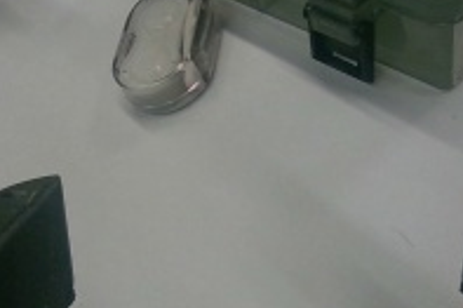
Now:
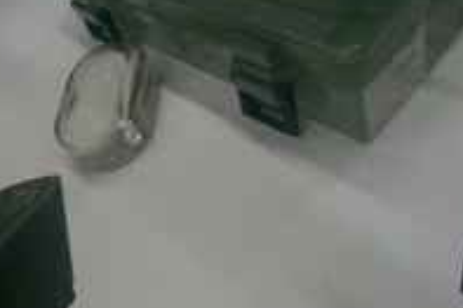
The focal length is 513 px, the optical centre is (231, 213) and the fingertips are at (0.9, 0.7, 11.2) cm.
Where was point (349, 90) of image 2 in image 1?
[438, 27]
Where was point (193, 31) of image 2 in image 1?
out of view
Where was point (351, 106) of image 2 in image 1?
[436, 48]
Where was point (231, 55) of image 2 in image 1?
out of view
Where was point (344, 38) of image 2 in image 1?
out of view
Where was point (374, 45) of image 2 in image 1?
out of view
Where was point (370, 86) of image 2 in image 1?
[462, 24]
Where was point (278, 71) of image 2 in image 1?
[360, 7]
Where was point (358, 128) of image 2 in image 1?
[441, 73]
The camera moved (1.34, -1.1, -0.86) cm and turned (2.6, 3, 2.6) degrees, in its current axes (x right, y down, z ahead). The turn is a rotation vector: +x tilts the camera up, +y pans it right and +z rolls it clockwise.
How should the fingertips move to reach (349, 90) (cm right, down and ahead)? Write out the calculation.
Match in image 1: (438, 27)
Lens distortion: small
Without the rotation = (438, 27) rotated by (-2.6, -3, -2.6) degrees = (397, 48)
Shift in x = 397 − 349 = 48 px
Pixels from centre = 397 − 231 = 166 px
Depth = (focal length × move right − pixels from centre × move ahead) / shift = (513 × 1.34 − 166 × (-0.86)) / 48 = (687.42 − (-142.76)) / 48 = 830.18 / 48 = 17.3 cm
Right of the camera = (x − centre x) × depth / focal length = (349 − 231) × 17.3 / 513 = 4.0 cm
Down from the camera = (y − centre y) × depth / focal length = (90 − 213) × 17.3 / 513 = -4.1 cm
Offset = (right, down, depth) − fingertips = (4.0, -4.1, 17.3) − (0.9, 0.7, 11.2) = (3.1, -4.8, 6.1) cm
Is that point where the fingertips would close? no
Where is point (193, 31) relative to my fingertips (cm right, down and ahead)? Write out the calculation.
Match in image 1: out of view, so can't triangulate
Depth by eye ≈ 20.2 cm
Right of the camera = (x − centre x) × depth / focal length = (193 − 231) × 20.2 / 513 = -1.5 cm
Down from the camera = (y − centre y) × depth / focal length = (31 − 213) × 20.2 / 513 = -7.2 cm
Offset = (right, down, depth) − fingertips = (-1.5, -7.2, 20.2) − (0.9, 0.7, 11.2) = (-2.4, -7.9, 9.0) cm
Is that point where the fingertips would close? no
